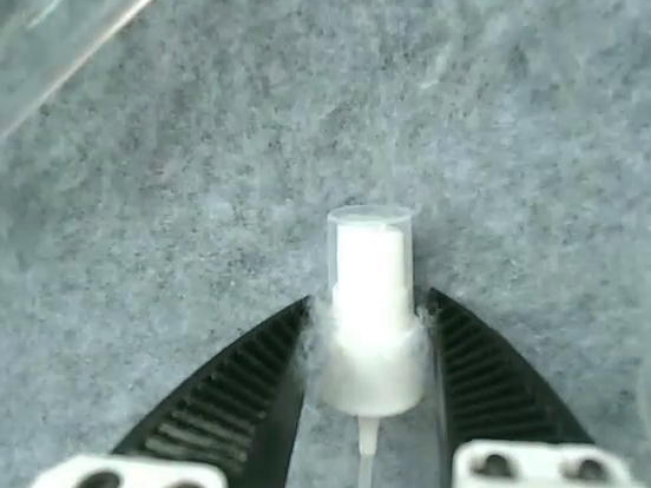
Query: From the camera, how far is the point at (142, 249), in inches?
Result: ~5.2 inches
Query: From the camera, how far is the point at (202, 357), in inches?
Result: ~5.5 inches
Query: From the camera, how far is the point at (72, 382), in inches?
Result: ~5.9 inches
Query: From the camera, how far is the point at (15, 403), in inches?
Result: ~6.2 inches
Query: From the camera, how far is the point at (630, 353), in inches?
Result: ~4.8 inches
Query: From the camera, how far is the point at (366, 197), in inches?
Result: ~4.7 inches
